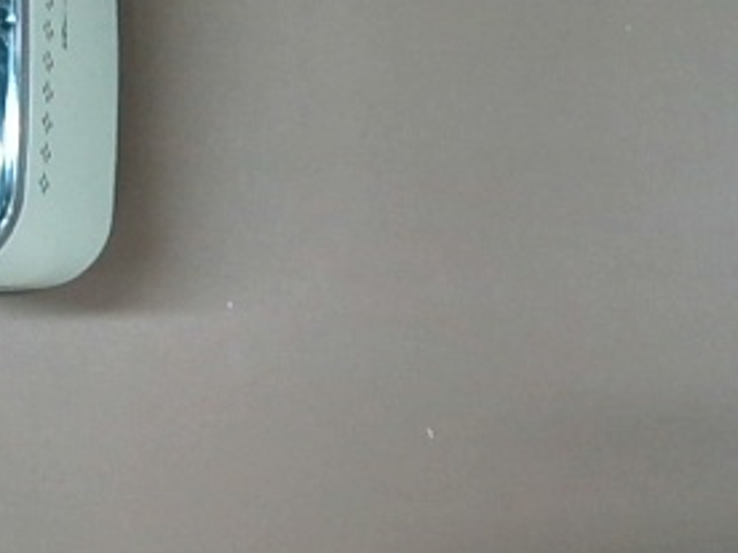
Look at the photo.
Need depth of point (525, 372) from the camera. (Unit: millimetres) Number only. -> 608
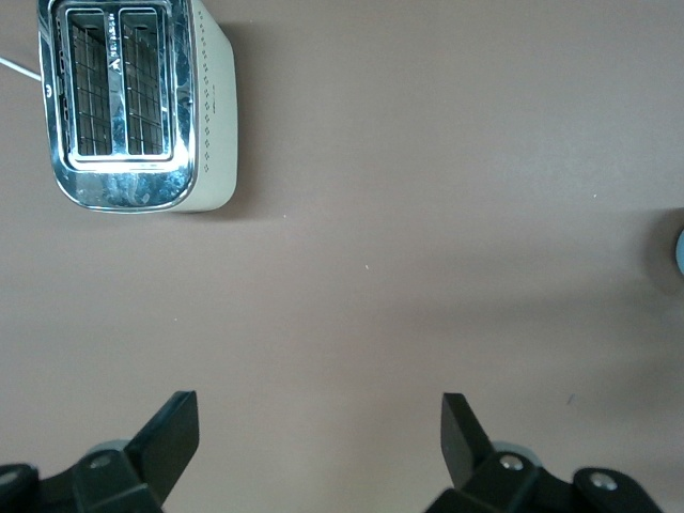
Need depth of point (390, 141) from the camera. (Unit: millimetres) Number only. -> 586
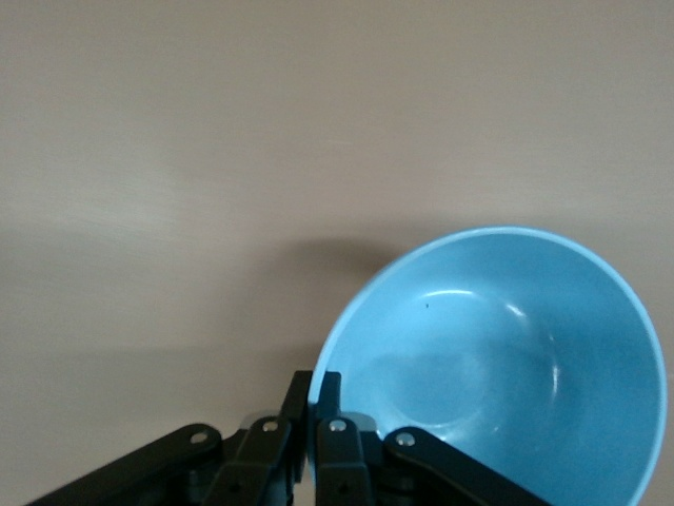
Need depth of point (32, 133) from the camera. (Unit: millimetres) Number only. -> 199
